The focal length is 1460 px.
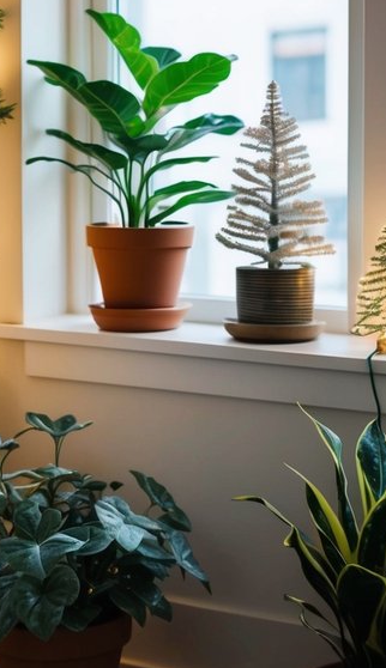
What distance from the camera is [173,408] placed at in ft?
9.83

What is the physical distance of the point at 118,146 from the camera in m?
3.12

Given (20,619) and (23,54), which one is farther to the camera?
(23,54)

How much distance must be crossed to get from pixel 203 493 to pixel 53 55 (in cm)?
99

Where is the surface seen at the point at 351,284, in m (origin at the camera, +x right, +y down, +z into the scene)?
(0.32, -0.10, 2.98)

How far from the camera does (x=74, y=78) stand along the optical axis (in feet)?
9.68

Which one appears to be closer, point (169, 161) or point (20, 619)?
point (20, 619)

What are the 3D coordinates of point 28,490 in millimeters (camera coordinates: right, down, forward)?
(-331, 311, 2975)

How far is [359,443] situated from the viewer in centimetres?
260

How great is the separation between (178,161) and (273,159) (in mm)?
219

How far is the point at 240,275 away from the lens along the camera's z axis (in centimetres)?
294

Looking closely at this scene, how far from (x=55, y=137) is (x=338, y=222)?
2.05 feet

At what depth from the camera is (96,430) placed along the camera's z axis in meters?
3.10

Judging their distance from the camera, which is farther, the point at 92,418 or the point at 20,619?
the point at 92,418

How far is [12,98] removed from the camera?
3066mm

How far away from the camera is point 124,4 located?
3233 mm

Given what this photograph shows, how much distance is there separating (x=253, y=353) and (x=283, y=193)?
33 cm

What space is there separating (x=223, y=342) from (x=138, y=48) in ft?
2.08

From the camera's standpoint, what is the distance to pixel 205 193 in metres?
2.97

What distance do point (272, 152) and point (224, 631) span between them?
955 millimetres

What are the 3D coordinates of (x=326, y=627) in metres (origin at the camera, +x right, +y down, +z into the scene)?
(0.25, 0.56, 2.89)
